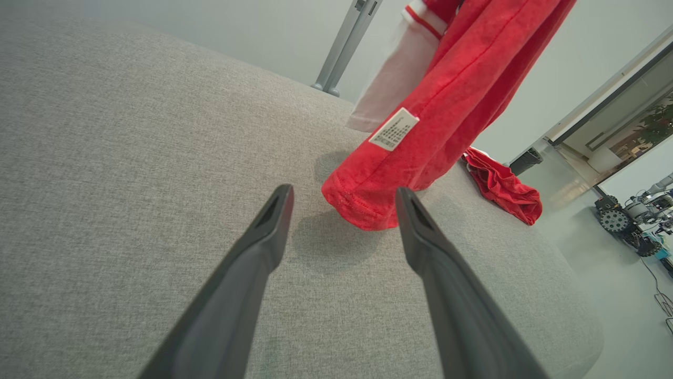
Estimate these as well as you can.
longest extent of the red cloth at (503, 190)	16.0 centimeters
the red cloth at (503, 190) physical width	5.9 centimeters
